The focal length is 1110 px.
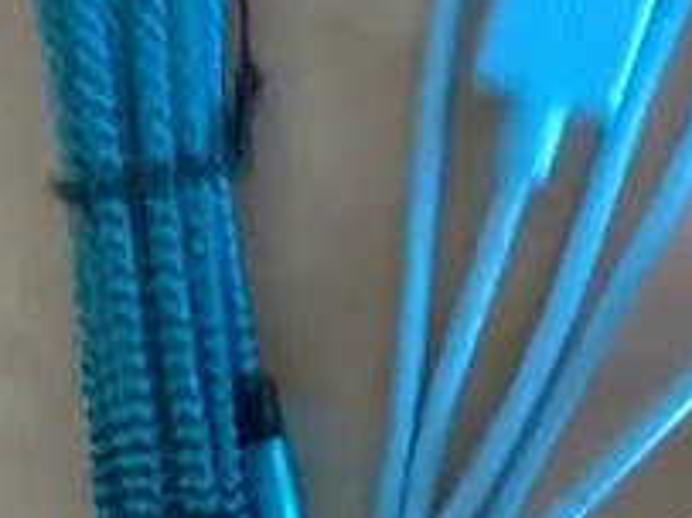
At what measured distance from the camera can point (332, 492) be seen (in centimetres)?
12.7

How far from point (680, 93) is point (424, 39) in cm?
2.6

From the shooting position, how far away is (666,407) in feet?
0.387

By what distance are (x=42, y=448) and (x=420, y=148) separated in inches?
2.26

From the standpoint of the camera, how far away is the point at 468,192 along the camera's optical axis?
0.118m

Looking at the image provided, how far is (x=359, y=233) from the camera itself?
12.0cm

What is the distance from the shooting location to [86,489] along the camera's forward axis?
0.431 feet

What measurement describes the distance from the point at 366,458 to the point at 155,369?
27 millimetres

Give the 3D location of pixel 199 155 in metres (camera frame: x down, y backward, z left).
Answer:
(-0.010, -0.111, 0.014)

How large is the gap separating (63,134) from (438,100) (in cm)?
3.8

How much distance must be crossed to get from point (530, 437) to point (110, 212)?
0.051 meters

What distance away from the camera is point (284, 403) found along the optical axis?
0.412 feet

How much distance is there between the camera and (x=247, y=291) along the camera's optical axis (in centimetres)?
11.7

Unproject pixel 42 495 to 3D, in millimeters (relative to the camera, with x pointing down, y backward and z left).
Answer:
(29, -132, 37)

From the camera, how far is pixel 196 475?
0.378ft

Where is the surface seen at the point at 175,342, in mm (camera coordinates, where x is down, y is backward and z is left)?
(9, -113, 17)

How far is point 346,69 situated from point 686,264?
0.041 meters

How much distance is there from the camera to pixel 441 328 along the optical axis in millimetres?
121
